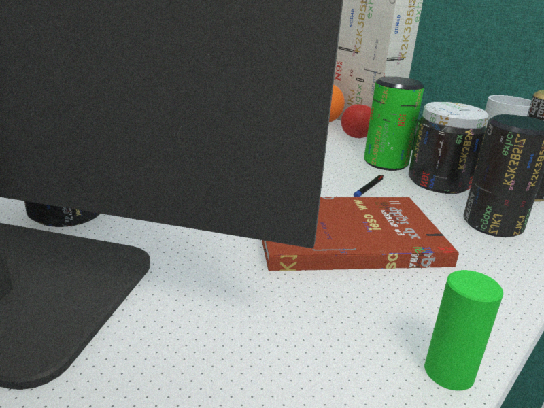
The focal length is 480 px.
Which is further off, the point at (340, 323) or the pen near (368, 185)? the pen near (368, 185)
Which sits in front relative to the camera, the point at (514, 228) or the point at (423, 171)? the point at (514, 228)
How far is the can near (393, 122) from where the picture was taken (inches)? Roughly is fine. 26 in
